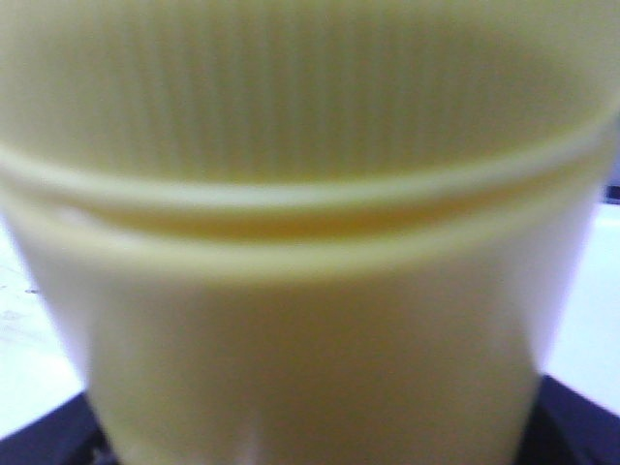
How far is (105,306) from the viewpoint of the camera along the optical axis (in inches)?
8.26

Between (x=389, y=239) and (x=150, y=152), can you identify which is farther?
(x=150, y=152)

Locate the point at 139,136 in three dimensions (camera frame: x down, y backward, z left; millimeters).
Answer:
(-42, -238, 83)

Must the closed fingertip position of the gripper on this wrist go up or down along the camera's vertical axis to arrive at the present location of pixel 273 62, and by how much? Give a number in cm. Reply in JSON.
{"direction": "up", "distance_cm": 9.4}

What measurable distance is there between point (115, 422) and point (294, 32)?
0.144 metres

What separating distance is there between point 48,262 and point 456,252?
0.227 m

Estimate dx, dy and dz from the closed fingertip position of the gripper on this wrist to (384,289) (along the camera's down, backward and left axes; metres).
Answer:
(0.001, -0.111, -0.034)

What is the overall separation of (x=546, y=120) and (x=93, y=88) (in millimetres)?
305

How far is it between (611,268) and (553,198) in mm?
104

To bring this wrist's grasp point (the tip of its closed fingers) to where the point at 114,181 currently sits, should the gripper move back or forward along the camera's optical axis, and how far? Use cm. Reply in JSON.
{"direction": "forward", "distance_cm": 7.4}

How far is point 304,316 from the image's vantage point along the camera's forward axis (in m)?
0.177

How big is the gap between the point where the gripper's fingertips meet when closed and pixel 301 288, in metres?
0.051

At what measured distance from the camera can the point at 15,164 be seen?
340 millimetres

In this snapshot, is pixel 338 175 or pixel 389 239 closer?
pixel 389 239

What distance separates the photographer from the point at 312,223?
0.995 ft

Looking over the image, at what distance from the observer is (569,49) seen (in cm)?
34.3

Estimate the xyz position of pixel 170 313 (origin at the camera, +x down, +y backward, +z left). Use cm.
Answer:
(2.4, -12.6, 3.6)

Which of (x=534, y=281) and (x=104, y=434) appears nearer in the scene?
(x=104, y=434)

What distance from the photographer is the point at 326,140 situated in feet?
1.090

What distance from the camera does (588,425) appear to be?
6.8 cm

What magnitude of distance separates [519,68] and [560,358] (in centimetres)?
22.2

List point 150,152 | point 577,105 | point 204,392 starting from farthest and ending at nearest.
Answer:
1. point 577,105
2. point 150,152
3. point 204,392

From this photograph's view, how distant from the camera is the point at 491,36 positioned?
13.04 inches

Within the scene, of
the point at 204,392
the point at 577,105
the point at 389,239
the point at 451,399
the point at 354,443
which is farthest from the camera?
the point at 577,105

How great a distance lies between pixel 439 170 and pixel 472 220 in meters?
0.048

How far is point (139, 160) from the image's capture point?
310 mm

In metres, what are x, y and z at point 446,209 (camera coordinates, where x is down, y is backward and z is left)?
(-0.008, -0.323, -0.094)
